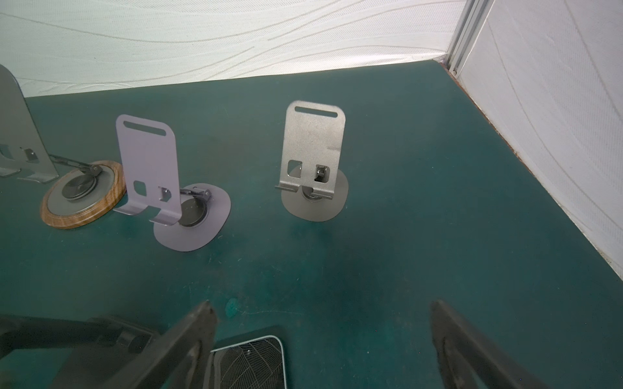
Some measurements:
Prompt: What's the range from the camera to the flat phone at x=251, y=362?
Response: Looks like 18.5 cm.

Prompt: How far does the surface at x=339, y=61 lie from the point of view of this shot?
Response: 44.6 cm or so.

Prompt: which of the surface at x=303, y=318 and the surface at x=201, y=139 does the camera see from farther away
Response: The surface at x=201, y=139 is the more distant one.

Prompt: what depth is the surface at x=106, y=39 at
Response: It's roughly 37.6 cm from the lens.

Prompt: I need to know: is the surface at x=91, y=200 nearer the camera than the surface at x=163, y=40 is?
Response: Yes

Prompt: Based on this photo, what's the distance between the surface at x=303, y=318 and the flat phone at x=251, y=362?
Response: It's about 5.3 cm.

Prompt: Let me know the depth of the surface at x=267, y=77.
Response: Maybe 42.9 cm.

